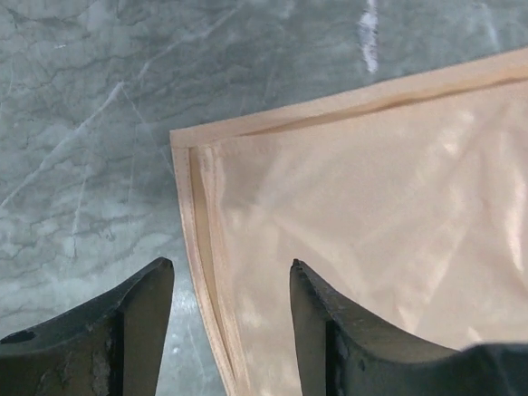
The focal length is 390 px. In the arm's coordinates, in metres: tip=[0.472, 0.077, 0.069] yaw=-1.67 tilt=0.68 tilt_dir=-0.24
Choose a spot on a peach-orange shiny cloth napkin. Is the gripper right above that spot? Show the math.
Peach-orange shiny cloth napkin: pixel (435, 181)
Where the gripper would land: (223, 230)
Offset right in the image ~ 0.114 m
Offset up in the image ~ 0.025 m
Image right, in the arm's axes = (cos(yaw), sin(yaw)) = (cos(-1.67), sin(-1.67)) = (-0.099, -0.995)
Image up, in the arm's axes = (-sin(yaw), cos(yaw)) = (0.995, -0.099)
Move = offset right * image right + offset up * image up = 0.114 * (-0.099, -0.995) + 0.025 * (0.995, -0.099) = (0.014, -0.116) m
Target = tip + move = (0.472, 0.077) + (0.014, -0.116) = (0.486, -0.039) m
Distance to move = sqrt(0.014**2 + (-0.116)**2) = 0.117 m
Lined up (within 0.02 m)? 0.117 >= 0.02, so no
